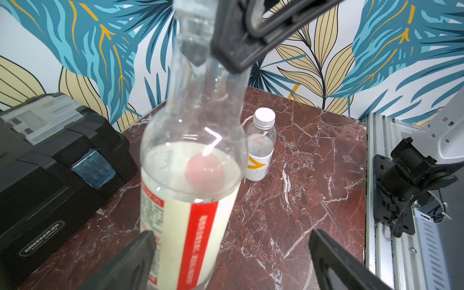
**Question:** How far should the white cap @ x=264, y=115 move left/right, up/down and forward/back, in the camera's frame, to reach where the bottle @ x=261, y=133 is? I need it in inches.
**Answer:** Left 0.1in, down 1.2in, forward 0.5in

**Question:** To reach the white-yellow label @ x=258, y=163, which vertical direction in the picture must the white cap @ x=264, y=115 travel?
**Answer:** Down

**Question:** Is the width of the white cap @ x=264, y=115 under 0.7in? Reply YES or NO.
**Answer:** NO

